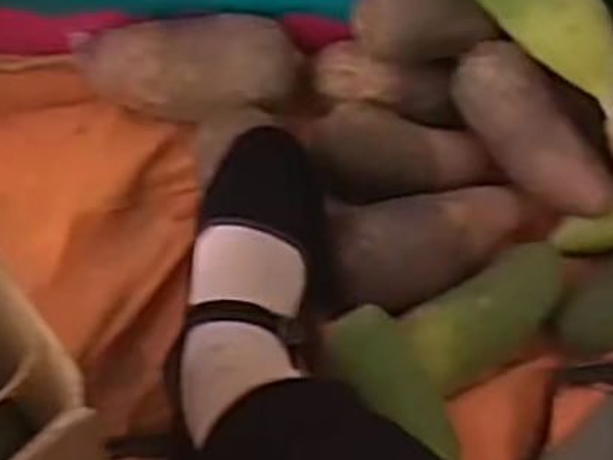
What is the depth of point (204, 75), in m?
0.763
